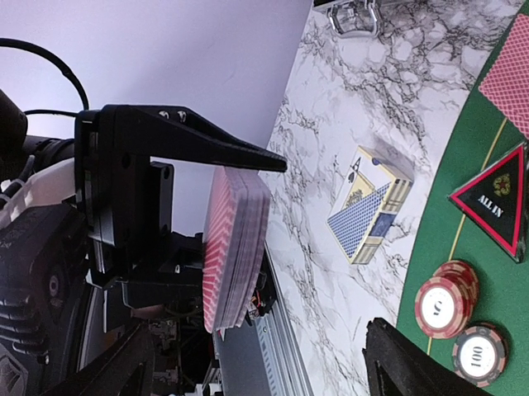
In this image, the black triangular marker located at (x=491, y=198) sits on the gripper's right.
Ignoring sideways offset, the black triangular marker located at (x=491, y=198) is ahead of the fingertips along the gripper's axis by 2 in.
